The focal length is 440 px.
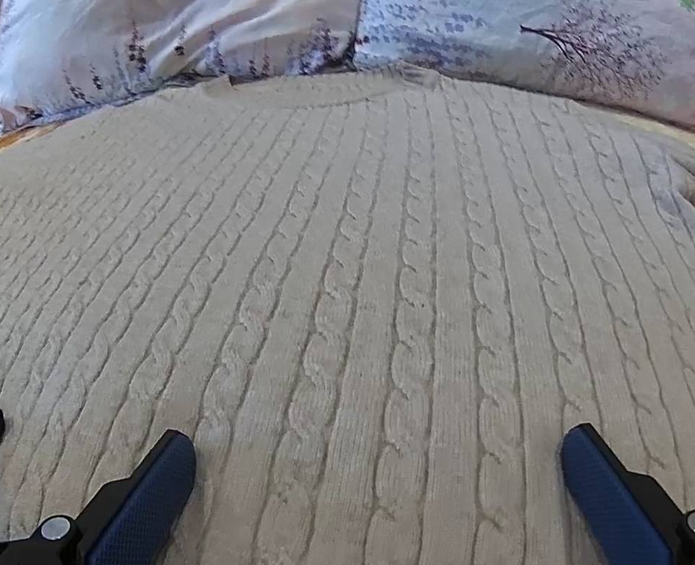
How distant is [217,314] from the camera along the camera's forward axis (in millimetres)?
148

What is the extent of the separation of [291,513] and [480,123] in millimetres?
262

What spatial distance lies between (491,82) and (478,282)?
0.949 feet

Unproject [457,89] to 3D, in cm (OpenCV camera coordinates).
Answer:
(8.7, -15.9, 32.8)

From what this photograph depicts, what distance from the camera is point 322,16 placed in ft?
1.225

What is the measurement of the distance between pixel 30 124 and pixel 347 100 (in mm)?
467

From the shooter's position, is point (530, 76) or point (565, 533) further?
point (530, 76)

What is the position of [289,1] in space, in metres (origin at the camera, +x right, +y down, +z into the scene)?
(-0.061, -0.275, 0.366)

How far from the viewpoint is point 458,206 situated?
0.196 m

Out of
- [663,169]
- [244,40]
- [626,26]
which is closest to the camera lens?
[663,169]

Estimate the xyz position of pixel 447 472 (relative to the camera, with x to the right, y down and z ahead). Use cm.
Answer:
(2.4, 4.7, 10.1)

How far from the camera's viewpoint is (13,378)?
0.130 m

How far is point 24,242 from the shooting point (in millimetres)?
206

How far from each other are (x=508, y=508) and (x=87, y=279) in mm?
182

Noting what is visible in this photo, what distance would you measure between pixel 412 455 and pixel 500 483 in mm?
24

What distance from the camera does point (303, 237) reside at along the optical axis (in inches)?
7.18

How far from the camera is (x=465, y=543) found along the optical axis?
0.086 meters

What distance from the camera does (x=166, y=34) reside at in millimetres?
383

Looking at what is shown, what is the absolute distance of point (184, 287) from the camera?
6.41 inches

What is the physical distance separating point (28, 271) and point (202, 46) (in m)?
0.312

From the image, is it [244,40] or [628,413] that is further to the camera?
[244,40]

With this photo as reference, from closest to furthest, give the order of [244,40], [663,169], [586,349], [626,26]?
[586,349] → [663,169] → [626,26] → [244,40]

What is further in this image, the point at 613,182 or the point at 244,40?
the point at 244,40
